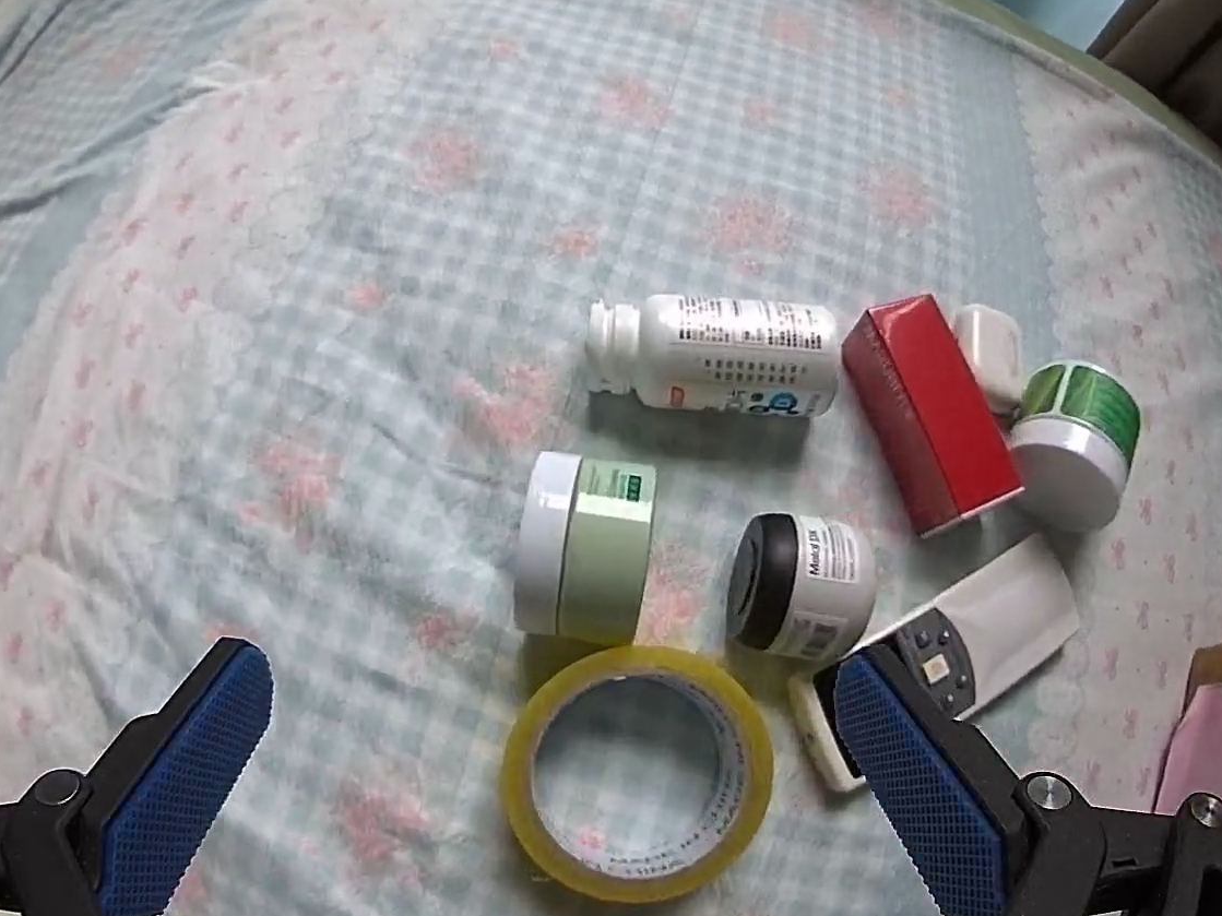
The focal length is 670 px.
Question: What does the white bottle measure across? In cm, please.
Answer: 4.7

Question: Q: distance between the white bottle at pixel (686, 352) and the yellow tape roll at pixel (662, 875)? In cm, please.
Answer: 19.9

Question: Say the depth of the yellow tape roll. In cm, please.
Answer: 19.9

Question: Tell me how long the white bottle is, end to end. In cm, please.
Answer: 10.6

